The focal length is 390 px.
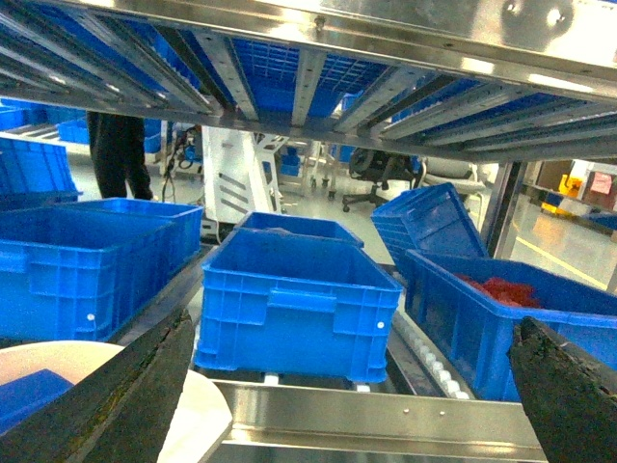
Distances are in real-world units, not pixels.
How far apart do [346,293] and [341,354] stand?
0.106 meters

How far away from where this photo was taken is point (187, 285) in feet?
3.163

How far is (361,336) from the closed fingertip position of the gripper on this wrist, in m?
0.541

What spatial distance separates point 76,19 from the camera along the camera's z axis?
0.505 metres

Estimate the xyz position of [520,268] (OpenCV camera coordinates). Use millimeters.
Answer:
(563, 82, 1061)

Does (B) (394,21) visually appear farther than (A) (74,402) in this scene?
Yes

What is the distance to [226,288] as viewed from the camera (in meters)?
0.582

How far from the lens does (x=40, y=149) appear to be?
121.2 centimetres

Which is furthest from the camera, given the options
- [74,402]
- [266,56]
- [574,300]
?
[574,300]

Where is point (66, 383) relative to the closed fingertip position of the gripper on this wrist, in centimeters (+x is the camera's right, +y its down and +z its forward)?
(-19.9, 8.7, 18.8)

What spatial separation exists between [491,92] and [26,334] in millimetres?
857

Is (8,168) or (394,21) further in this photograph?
(8,168)

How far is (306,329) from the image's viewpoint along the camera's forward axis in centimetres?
60.9

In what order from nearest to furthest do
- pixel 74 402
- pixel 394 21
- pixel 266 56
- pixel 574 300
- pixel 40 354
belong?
pixel 74 402
pixel 40 354
pixel 394 21
pixel 266 56
pixel 574 300

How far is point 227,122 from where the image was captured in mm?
1315

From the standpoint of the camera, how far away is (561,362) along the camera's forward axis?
0.080 meters

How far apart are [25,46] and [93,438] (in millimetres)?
971

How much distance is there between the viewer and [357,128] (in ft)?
4.437

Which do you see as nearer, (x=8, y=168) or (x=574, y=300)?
(x=574, y=300)

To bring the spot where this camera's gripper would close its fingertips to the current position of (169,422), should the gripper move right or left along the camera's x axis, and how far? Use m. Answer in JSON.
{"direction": "left", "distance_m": 0.043}

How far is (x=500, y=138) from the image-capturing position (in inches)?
44.25

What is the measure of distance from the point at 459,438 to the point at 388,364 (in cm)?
16.8

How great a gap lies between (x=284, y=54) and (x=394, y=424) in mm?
654

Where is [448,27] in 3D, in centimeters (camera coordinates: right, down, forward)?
(14.4, -23.0, 41.7)

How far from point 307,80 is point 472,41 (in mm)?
357

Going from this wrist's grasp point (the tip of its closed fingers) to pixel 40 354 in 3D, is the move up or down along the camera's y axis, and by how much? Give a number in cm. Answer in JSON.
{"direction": "down", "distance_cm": 7.1}

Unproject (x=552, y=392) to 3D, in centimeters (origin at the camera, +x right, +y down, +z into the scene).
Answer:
(5.1, 3.3, 8.2)
